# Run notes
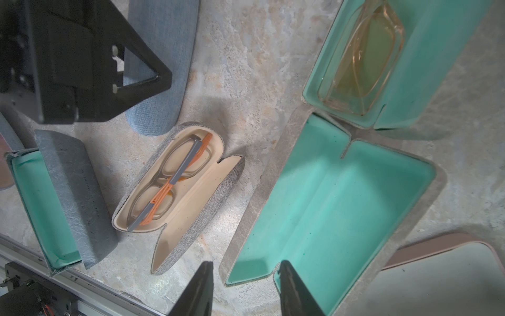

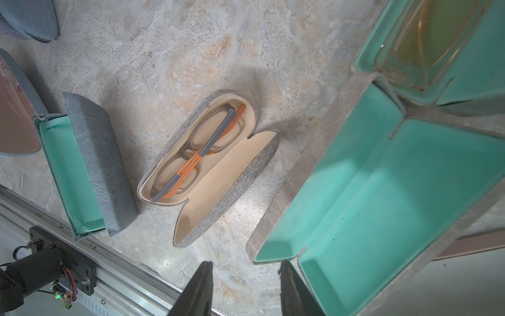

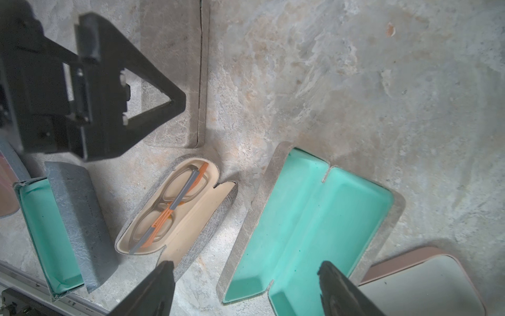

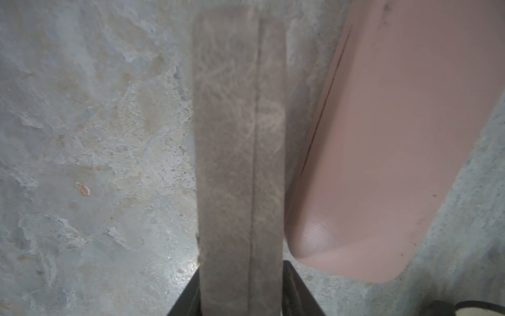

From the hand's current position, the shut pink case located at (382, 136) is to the right.
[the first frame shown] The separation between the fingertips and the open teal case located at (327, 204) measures 11.1 cm.
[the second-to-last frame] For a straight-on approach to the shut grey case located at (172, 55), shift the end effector 8.7 cm to the left and 10.2 cm up.
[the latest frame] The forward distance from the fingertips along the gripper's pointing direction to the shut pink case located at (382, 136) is 2.3 cm.
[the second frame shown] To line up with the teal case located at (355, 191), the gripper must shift right.
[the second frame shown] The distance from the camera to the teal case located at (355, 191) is 16.5 cm.
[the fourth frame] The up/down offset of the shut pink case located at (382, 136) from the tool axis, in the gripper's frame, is 6.0 cm up.
